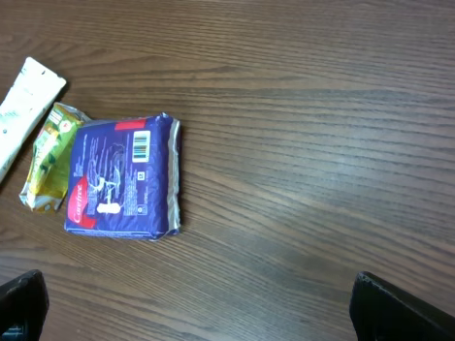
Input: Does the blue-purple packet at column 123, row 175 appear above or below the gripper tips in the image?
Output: The blue-purple packet at column 123, row 175 appears above the gripper tips in the image.
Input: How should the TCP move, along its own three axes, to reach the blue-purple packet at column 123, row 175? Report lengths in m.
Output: The gripper should go 0.077 m left, 0.066 m down and 0.220 m forward.
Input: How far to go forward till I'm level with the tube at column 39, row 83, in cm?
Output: 36.5 cm from the fingertips.
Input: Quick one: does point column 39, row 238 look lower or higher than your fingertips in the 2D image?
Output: In the 2D image, point column 39, row 238 appears higher than the fingertips.
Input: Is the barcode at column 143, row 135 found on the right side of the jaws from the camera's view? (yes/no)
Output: No
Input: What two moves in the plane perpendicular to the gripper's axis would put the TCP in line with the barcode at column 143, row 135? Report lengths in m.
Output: To center the barcode at column 143, row 135 on the tool axis, the gripper moves 0.057 m left and 0.027 m down.
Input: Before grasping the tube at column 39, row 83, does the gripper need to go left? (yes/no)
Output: Yes
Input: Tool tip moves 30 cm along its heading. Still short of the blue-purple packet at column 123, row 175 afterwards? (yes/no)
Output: No
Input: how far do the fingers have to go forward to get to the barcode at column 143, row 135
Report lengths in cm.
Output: Looks like 23.7 cm.
